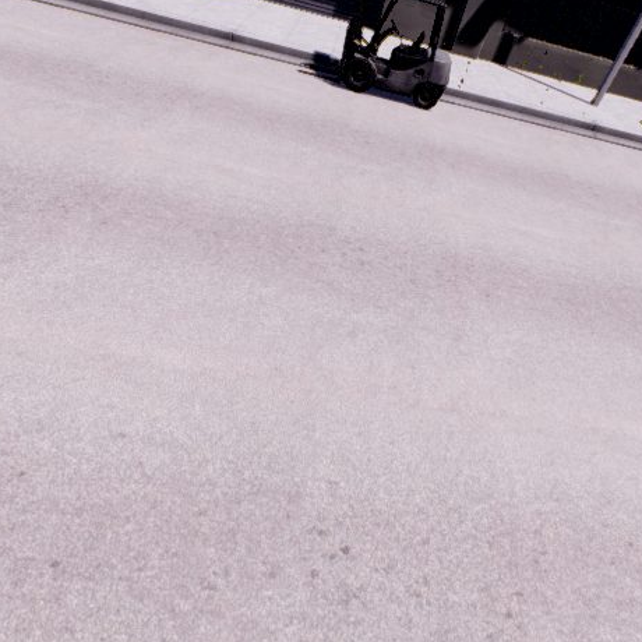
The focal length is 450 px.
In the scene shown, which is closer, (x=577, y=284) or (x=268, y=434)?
(x=268, y=434)

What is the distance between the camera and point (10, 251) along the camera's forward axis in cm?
512

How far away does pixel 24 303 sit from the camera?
4.69 meters

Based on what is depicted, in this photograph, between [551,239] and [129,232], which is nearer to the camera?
[129,232]

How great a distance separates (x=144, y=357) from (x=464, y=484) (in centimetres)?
318

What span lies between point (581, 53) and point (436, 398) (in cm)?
1502

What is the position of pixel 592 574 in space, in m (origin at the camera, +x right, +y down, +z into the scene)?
(2.25, 2.07, 3.70)

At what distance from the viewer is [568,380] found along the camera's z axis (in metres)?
5.09

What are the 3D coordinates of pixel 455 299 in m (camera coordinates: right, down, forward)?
(1.79, -0.31, 5.74)

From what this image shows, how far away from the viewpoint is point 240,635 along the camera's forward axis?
3.19 metres

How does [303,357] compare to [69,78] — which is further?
[69,78]

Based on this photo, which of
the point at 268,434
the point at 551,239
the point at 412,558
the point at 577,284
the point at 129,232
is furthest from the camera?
the point at 551,239

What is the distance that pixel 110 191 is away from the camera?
6.10 m

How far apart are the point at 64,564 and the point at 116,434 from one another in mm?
924

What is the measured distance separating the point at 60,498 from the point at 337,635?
7.15 feet

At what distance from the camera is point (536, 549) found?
3.78 meters

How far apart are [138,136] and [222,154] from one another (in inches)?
51.6

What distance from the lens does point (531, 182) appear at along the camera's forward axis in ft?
28.1

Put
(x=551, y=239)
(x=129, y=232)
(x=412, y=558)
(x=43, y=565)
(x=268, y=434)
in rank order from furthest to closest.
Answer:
(x=551, y=239)
(x=129, y=232)
(x=268, y=434)
(x=412, y=558)
(x=43, y=565)

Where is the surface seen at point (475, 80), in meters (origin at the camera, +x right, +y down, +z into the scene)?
(4.50, -7.05, 11.98)

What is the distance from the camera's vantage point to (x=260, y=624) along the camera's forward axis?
3242mm

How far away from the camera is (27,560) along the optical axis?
3329 millimetres

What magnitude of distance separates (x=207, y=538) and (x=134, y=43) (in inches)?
413
